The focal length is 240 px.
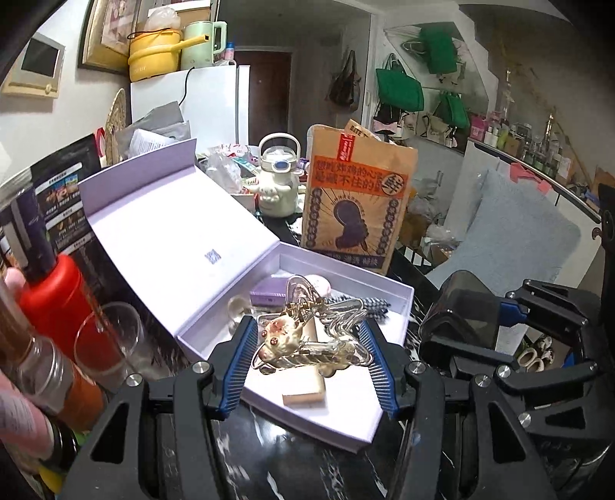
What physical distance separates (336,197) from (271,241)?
12.2cm

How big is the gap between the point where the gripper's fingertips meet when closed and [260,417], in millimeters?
165

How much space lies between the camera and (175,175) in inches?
13.31

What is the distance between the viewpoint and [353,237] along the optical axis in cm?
35.9

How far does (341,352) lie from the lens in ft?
0.317

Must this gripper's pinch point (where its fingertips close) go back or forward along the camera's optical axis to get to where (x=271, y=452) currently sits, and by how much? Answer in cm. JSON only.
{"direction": "forward", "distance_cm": 5.0}

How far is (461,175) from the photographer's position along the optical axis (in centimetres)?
137.7

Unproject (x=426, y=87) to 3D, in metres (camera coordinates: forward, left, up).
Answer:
(1.591, -1.142, 1.649)

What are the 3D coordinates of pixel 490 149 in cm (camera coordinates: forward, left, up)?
(108.6, -123.0, 74.4)

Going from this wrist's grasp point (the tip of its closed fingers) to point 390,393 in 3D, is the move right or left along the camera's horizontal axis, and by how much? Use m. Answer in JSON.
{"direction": "right", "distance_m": 0.029}

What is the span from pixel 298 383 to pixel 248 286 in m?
0.163

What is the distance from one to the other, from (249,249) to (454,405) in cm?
31.4

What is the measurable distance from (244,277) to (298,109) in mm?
3516

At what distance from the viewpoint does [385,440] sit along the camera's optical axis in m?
0.191

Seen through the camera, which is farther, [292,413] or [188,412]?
[292,413]

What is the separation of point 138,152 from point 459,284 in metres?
0.604

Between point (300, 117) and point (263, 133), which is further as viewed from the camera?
point (263, 133)

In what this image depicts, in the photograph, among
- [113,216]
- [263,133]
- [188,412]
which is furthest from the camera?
[263,133]

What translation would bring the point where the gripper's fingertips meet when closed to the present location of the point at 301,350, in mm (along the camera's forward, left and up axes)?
(-36, 2, -3)

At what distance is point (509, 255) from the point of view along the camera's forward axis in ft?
1.915

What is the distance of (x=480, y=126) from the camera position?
1111 millimetres

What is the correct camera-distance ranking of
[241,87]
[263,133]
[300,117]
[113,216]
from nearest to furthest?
[113,216] < [241,87] < [300,117] < [263,133]

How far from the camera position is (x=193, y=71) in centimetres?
62.1

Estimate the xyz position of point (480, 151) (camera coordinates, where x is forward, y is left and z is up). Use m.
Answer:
(1.161, -1.191, 0.746)

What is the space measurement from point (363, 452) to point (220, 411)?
21.3cm

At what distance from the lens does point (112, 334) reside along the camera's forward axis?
0.187 m

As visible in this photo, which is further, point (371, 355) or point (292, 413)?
point (292, 413)
